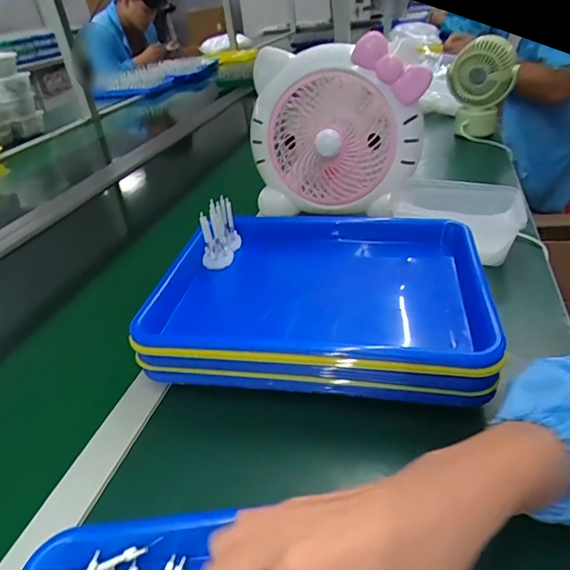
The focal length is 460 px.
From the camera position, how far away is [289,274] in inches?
21.77

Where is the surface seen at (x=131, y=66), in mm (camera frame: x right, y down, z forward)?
(-532, -758, 1583)

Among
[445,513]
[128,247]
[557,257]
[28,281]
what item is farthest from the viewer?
[128,247]

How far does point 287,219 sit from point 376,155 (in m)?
0.172

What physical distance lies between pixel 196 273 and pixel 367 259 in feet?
0.670

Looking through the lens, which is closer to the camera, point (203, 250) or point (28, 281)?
point (203, 250)

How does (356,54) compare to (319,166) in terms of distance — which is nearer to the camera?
(356,54)

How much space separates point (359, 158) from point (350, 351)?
0.346m

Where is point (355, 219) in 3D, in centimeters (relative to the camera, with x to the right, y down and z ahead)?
(8.5, -7.8, 54.8)

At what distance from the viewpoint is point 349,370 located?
0.383 m

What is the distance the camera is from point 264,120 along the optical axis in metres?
0.630

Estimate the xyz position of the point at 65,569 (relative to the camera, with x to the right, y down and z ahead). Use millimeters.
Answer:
(-144, 186, 300)

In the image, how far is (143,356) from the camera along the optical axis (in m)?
0.418

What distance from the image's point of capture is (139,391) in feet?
1.424

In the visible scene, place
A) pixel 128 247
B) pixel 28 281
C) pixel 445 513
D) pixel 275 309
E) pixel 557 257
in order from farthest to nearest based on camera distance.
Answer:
pixel 128 247 → pixel 28 281 → pixel 557 257 → pixel 275 309 → pixel 445 513

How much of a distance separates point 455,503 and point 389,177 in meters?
0.480

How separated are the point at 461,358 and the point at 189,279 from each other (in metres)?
0.307

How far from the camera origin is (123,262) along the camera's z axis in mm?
1601

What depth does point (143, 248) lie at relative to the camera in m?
1.567

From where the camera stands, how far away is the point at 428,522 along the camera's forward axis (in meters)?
0.221

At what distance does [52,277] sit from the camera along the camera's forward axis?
4.978 ft

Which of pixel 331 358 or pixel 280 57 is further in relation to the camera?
pixel 280 57

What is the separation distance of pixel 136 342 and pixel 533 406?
12.50 inches
